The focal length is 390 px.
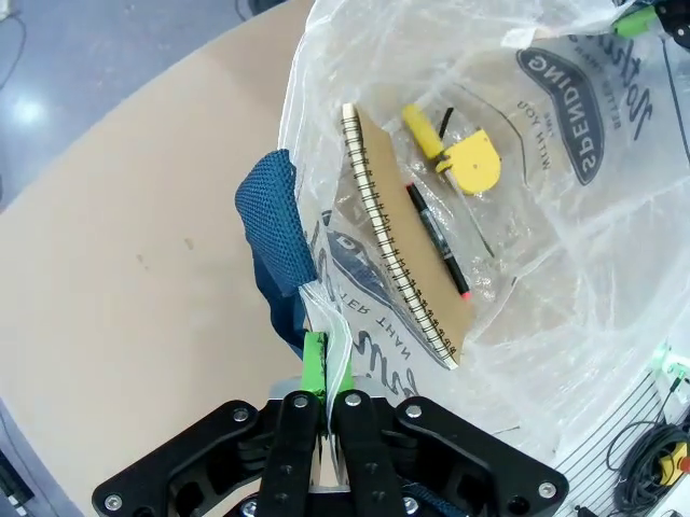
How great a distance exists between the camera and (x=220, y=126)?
0.385 metres

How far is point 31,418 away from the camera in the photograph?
36.6 cm

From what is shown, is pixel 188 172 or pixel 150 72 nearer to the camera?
pixel 188 172

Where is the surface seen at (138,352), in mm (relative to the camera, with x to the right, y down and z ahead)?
(-225, 98, 380)

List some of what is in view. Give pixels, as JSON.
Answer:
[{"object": "clear shopping bag", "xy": [582, 270]}]

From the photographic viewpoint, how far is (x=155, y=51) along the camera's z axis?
48.16 inches

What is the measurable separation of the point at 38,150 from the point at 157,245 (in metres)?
1.371

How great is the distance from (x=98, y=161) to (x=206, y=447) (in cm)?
41.0

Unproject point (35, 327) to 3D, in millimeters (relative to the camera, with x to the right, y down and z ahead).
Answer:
(-379, 80, 368)

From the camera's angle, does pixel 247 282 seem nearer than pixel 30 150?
Yes

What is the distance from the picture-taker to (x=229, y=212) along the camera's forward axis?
387 millimetres

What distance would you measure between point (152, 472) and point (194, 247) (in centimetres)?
33.4

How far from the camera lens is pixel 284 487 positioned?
7.4 centimetres

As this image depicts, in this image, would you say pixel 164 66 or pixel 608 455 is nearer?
pixel 608 455

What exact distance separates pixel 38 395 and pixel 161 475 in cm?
46.9

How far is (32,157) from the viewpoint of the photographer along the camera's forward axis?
1173 mm

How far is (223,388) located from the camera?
0.388m

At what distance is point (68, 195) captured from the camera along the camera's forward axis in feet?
1.216
